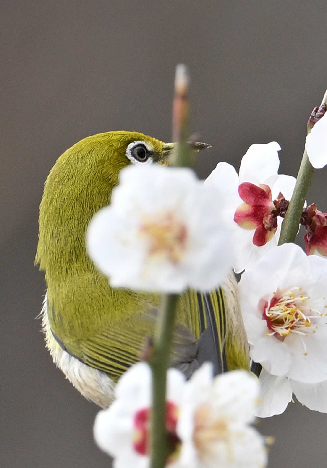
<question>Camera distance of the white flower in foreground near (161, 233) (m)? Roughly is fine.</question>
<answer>That's 0.16 m.</answer>
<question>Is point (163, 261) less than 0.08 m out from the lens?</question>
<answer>No.</answer>
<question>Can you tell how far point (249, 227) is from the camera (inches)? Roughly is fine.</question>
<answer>Approximately 10 in.</answer>
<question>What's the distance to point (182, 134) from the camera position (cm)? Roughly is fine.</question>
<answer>Maybe 16 cm.</answer>
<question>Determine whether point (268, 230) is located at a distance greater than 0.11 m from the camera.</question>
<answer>Yes.</answer>
